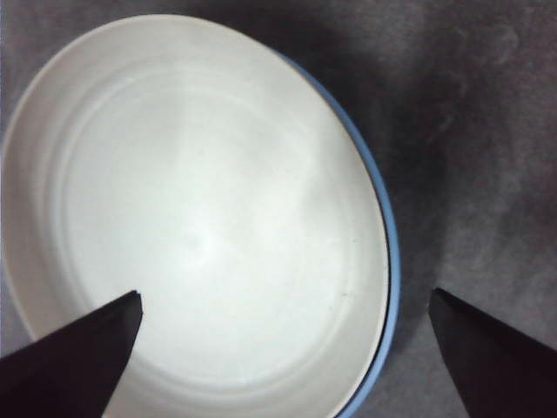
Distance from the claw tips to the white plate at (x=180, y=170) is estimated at 11.3 cm.
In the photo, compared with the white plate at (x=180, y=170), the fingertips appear lower.
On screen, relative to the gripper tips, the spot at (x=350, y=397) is lower.
